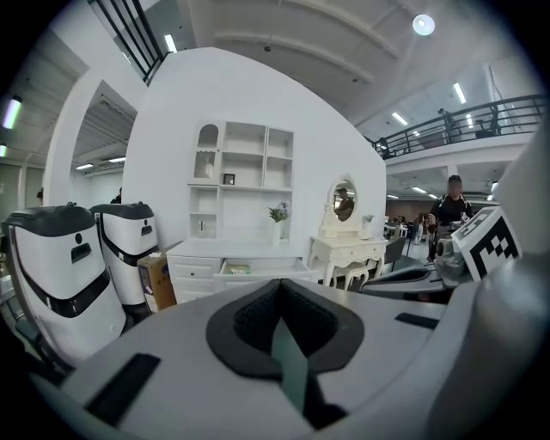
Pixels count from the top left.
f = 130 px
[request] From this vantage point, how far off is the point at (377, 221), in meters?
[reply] 1.983m.
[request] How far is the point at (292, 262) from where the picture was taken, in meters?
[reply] 1.001m.
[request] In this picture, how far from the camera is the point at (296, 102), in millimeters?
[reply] 1401mm.
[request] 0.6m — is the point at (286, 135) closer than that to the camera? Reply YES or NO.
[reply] NO.
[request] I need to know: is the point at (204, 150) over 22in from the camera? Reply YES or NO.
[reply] YES.
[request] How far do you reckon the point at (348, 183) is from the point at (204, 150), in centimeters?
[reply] 187.5cm.
